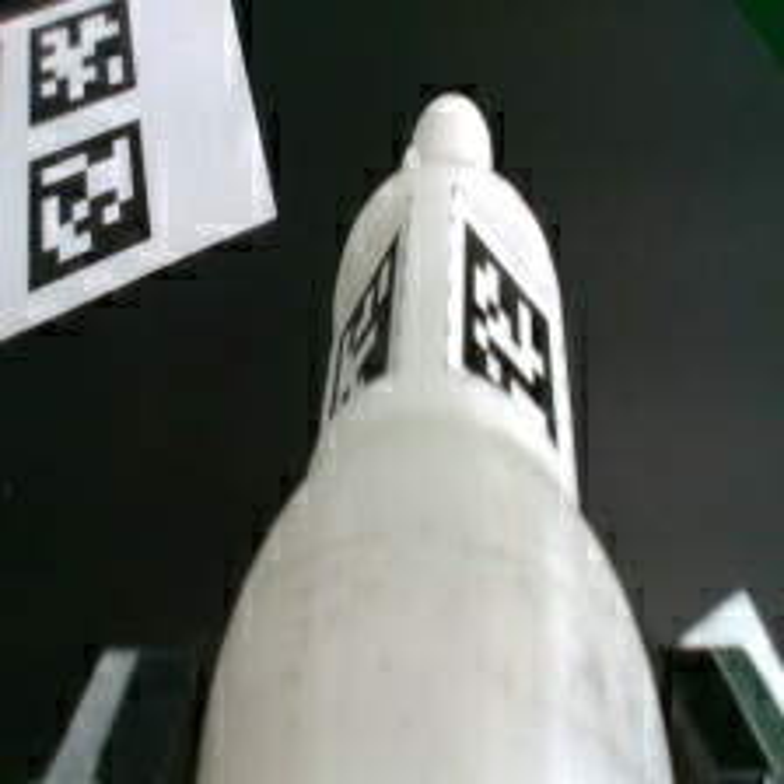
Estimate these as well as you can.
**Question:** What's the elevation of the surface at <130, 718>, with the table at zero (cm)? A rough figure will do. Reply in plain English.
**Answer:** Its height is 9 cm.

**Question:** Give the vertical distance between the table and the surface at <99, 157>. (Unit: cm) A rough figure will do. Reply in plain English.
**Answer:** Its height is 0 cm.

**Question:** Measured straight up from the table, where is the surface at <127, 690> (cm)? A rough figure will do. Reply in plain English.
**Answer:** It's 9 cm up.

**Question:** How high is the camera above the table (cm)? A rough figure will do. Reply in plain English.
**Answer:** It's 16 cm up.

